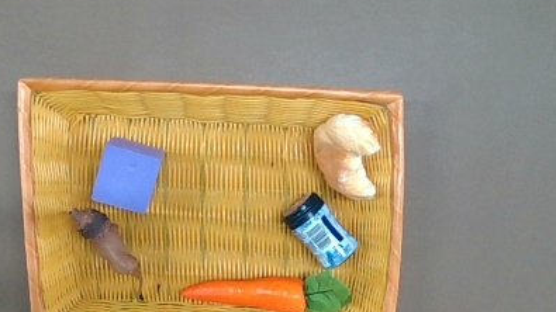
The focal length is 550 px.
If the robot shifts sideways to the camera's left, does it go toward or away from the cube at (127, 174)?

Toward

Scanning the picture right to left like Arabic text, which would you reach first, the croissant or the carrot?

The croissant

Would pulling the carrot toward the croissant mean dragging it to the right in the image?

Yes

